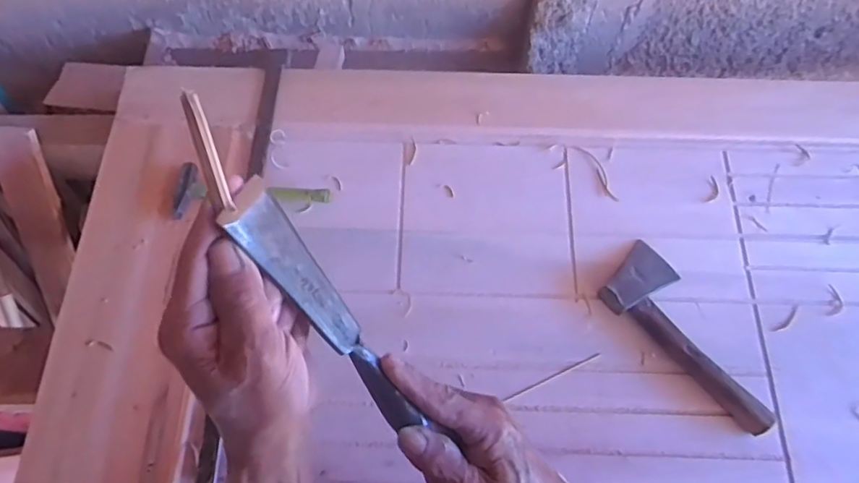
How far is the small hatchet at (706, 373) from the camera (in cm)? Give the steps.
Opposite edges: (614, 272), (774, 417)
Real size ≈ 30.1 cm
Apparent size = √((774 - 614)² + (417 - 272)²) = 216 px
Focal length ≈ 560 px
Distance from the camera = focal length × real size / apparent size = 560 × 30.1 / 216 = 78.0 cm
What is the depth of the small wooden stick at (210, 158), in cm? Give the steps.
Opposite edges: (186, 90), (224, 209)
Real size ≈ 6.3 cm
Apparent size = √((224 - 186)² + (209 - 90)²) = 125 px
Distance from the camera = focal length × real size / apparent size = 560 × 6.3 / 125 = 28.2 cm
